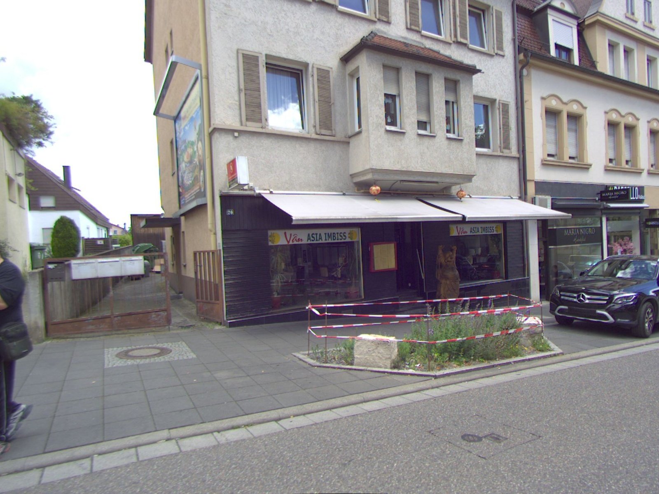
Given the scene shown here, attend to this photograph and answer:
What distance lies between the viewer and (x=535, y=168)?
13.6m

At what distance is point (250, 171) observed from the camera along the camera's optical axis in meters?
8.74

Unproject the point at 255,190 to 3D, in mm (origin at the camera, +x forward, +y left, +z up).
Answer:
(8514, 1534, 1133)

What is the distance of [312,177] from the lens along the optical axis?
948cm

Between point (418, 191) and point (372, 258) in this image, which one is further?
point (418, 191)

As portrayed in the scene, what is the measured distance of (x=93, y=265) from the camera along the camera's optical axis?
7.52 metres

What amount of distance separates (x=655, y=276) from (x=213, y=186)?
9607mm

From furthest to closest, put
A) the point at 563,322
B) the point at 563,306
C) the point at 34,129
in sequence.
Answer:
the point at 34,129 > the point at 563,322 > the point at 563,306

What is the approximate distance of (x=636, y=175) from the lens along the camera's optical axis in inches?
672

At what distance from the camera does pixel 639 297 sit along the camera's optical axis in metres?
7.93

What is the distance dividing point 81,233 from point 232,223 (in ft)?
110

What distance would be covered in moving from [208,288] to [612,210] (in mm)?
16278

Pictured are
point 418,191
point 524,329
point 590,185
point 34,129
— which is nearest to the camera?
point 524,329

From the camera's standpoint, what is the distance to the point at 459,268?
13239 millimetres

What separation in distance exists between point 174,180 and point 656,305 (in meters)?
13.3

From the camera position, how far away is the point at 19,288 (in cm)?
319

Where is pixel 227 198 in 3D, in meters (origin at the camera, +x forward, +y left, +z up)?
(8.46, 2.10, 0.97)

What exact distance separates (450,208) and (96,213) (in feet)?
131

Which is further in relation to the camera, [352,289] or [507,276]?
[507,276]

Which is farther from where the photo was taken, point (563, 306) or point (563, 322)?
point (563, 322)

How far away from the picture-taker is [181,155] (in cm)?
1099

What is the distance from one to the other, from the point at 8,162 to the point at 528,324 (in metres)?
18.5

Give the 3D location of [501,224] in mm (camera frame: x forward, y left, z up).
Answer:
(12820, -5510, 694)
